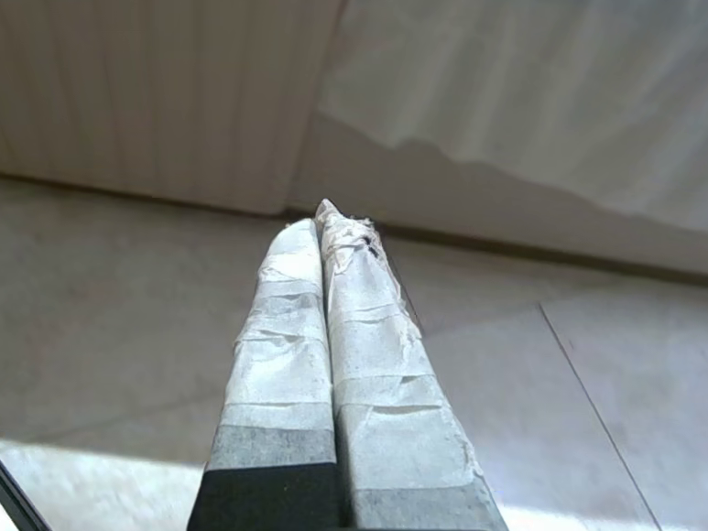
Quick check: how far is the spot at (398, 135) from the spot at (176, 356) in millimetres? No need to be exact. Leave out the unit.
380
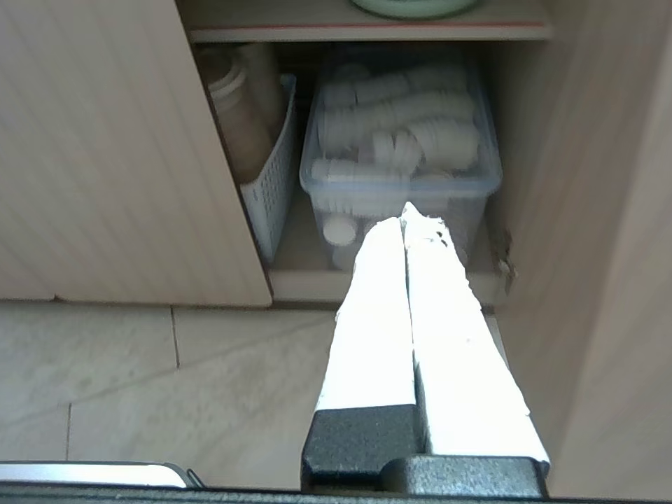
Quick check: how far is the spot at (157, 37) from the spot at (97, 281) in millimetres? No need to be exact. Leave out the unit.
518
